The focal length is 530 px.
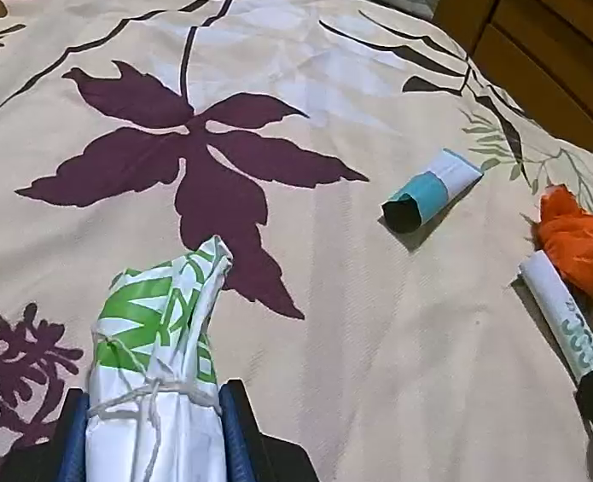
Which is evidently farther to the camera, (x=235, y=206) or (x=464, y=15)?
(x=464, y=15)

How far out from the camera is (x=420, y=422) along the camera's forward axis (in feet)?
0.477

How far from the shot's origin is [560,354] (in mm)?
186

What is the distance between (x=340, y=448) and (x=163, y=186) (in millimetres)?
104

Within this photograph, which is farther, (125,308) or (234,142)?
(234,142)

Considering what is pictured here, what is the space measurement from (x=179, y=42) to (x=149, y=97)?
0.198 ft

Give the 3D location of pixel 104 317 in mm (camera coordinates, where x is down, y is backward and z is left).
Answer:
(17, -112, 43)

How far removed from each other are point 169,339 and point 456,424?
0.095 metres

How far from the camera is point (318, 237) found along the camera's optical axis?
182 mm

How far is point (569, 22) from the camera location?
139.8 centimetres

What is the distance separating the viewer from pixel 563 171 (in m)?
0.298

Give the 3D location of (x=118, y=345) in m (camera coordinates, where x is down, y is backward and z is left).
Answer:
(0.022, -0.104, 0.037)

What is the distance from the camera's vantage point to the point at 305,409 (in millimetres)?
136

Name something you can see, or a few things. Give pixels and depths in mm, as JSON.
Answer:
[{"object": "tied green-white bag", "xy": [159, 385], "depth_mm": 98}]

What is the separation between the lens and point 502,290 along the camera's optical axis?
0.653ft

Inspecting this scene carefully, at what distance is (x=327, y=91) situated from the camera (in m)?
0.259

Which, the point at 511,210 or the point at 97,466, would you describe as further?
the point at 511,210

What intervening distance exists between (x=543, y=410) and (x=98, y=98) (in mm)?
209
